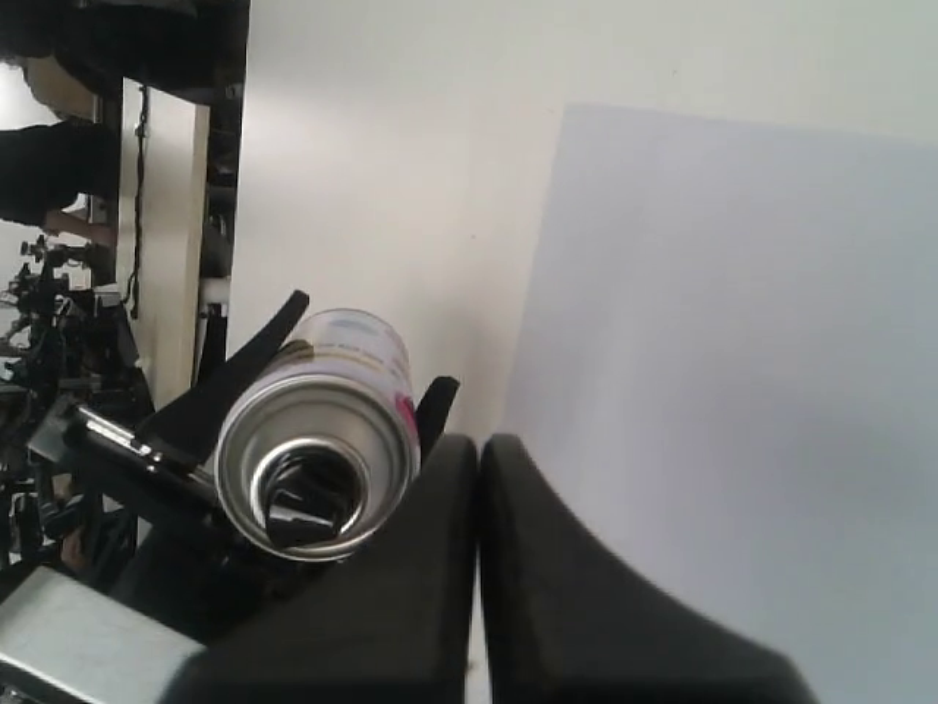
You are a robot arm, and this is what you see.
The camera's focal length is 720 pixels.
Q1. Forward distance along the approach axis, fingertips to the can?
Options: 199 millimeters | 120 millimeters | 73 millimeters
A1. 73 millimeters

Q2. Where does the can sit laterally compared with the fingertips?
Options: left 42 millimeters | right 42 millimeters
A2. left 42 millimeters

